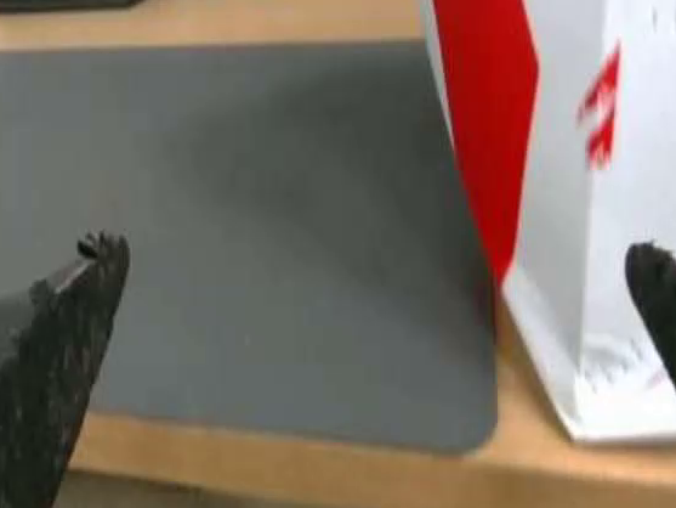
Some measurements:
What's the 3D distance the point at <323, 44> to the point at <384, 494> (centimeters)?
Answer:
41.0
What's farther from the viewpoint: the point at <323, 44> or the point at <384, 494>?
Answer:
point at <323, 44>
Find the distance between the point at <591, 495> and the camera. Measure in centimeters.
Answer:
21.8
